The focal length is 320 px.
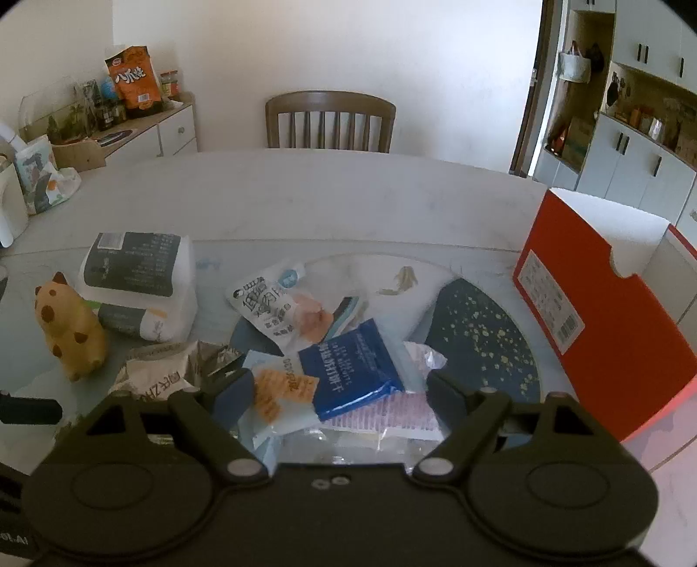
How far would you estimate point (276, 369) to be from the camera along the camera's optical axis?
163 millimetres

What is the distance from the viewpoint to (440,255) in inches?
13.01

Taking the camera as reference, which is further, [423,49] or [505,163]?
[505,163]

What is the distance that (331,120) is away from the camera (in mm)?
1054

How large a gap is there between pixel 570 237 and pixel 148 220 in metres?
0.46

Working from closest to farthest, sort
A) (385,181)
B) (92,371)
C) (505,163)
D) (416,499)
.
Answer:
1. (416,499)
2. (92,371)
3. (385,181)
4. (505,163)

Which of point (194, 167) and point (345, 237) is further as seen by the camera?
point (194, 167)

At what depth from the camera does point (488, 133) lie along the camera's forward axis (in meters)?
1.08

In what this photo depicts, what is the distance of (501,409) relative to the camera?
77mm

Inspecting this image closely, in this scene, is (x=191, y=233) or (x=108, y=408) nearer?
(x=108, y=408)

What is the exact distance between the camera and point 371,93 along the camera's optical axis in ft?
3.25

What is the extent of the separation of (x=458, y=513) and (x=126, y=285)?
0.26m

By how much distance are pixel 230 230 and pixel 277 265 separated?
103 mm

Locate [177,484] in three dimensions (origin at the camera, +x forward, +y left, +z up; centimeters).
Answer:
(4.6, 3.0, -3.4)

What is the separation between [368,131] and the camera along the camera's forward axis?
1050 millimetres

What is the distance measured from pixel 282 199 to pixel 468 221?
241 millimetres

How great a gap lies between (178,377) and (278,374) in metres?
0.06

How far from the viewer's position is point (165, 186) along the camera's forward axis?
431 mm

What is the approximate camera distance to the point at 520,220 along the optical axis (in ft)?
1.35

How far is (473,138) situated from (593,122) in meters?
1.71

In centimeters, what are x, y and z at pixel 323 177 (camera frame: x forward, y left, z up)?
(45.2, 2.7, 17.6)

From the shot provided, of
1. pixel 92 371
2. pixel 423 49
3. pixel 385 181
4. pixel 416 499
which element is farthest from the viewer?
pixel 423 49

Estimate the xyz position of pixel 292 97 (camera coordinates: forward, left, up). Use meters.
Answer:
(0.945, 0.168, 0.683)
